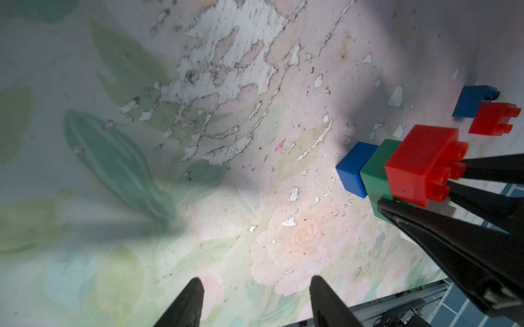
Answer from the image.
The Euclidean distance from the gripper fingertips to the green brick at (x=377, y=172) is 0.101m.
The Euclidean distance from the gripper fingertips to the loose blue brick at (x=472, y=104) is 0.293m.
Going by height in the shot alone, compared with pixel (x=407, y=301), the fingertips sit higher.
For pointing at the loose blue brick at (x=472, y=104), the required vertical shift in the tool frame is up.
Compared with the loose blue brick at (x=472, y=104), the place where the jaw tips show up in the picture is lower.
